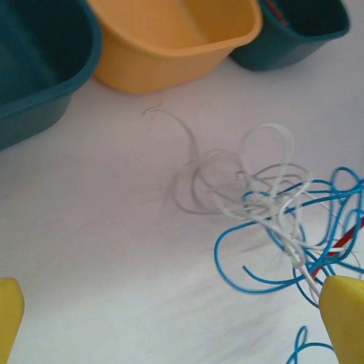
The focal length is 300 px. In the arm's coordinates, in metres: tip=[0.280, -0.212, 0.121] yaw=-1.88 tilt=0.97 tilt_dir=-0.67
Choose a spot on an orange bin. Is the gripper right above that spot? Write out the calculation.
Orange bin: pixel (173, 64)
Going straight down, the gripper lands at: (91, 306)
Offset right in the picture ≈ 0.030 m
Offset up in the picture ≈ 0.156 m
Picture right, in the arm's axes = (cos(yaw), sin(yaw)) = (cos(-1.88), sin(-1.88)) = (-0.304, -0.953)
Picture up, in the arm's axes = (-sin(yaw), cos(yaw)) = (0.953, -0.304)
Move = offset right × picture right + offset up × picture up = 0.030 × (-0.304, -0.953) + 0.156 × (0.953, -0.304) = (0.140, -0.076) m
Goal = tip + move = (0.280, -0.212) + (0.140, -0.076) = (0.420, -0.288) m
Length of the move = √(0.140² + (-0.076)²) = 0.159 m
Lined up (within 0.02 m)? 0.159 ≥ 0.02, so no
